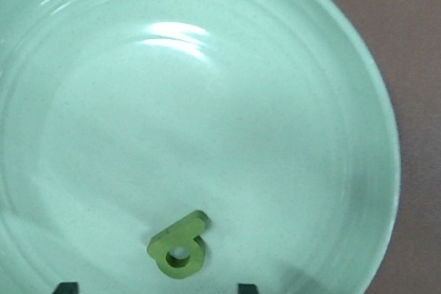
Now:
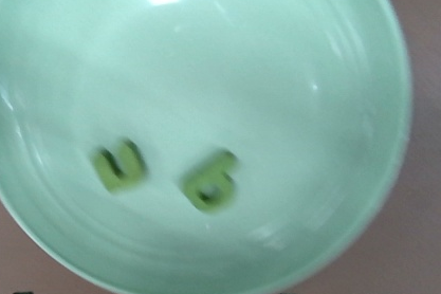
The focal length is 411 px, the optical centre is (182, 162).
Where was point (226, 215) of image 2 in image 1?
[196, 283]
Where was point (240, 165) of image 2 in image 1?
[214, 228]
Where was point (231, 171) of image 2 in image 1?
[203, 234]
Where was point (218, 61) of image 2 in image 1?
[192, 110]
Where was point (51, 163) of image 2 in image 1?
[11, 204]
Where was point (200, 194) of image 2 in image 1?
[168, 255]
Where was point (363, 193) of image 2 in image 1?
[351, 276]
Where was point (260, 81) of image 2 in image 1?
[239, 135]
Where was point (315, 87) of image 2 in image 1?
[301, 146]
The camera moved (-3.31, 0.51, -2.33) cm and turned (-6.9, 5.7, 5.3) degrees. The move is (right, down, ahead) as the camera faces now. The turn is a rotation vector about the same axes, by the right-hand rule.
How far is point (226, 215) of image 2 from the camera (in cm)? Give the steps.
In image 1: (196, 283)
Lens distortion: small
Corrected for the turn = (196, 283) rotated by (6.9, -5.7, -5.3) degrees = (164, 231)
Disparity in x = 164 - 226 = -62 px
Pixels from centre = 164 - 182 = -18 px
Depth = (focal length × move right - pixels from centre × move ahead) / disparity = (411 × (-3.31) - (-18) × (-2.33)) / (-62) = (-1360.41 - 41.94) / (-62) = -1402.35 / (-62) = 22.6 cm
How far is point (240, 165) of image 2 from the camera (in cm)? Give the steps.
In image 1: (214, 228)
Lens distortion: small
Corrected for the turn = (214, 228) rotated by (6.9, -5.7, -5.3) degrees = (177, 177)
Disparity in x = 177 - 240 = -63 px
Pixels from centre = 177 - 182 = -5 px
Depth = (focal length × move right - pixels from centre × move ahead) / disparity = (411 × (-3.31) - (-5) × (-2.33)) / (-63) = (-1360.41 - 11.65) / (-63) = -1372.06 / (-63) = 21.8 cm
